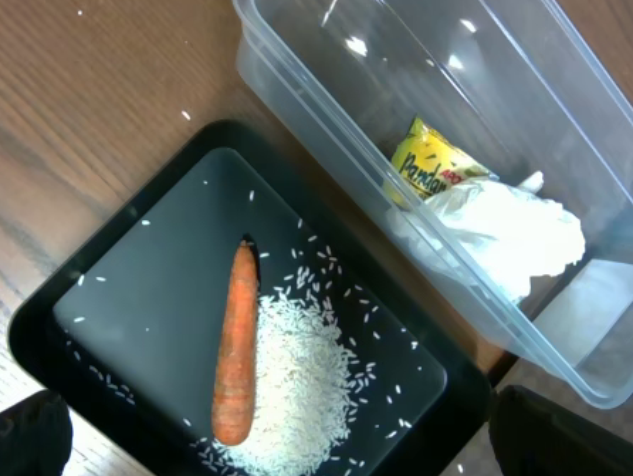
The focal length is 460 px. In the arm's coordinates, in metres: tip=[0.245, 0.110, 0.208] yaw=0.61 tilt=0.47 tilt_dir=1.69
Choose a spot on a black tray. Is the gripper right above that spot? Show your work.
Black tray: pixel (112, 331)
Going straight down, the gripper lands at: (198, 283)
Gap right in the image ≈ -0.054 m
Gap up in the image ≈ -0.030 m
Image right, in the arm's axes = (cos(yaw), sin(yaw)) = (cos(0.61), sin(0.61)) = (0.820, 0.573)
Image up, in the arm's axes = (-sin(yaw), cos(yaw)) = (-0.573, 0.820)
Move = gap right × image right + gap up × image up = -0.054 × (0.820, 0.573) + (-0.030) × (-0.573, 0.820) = (-0.027, -0.056) m
Target = tip + move = (0.245, 0.110) + (-0.027, -0.056) = (0.218, 0.054) m
Length of the move = √((-0.027)² + (-0.056)²) = 0.062 m
Lined up (within 0.02 m)? 0.062 ≥ 0.02, so no
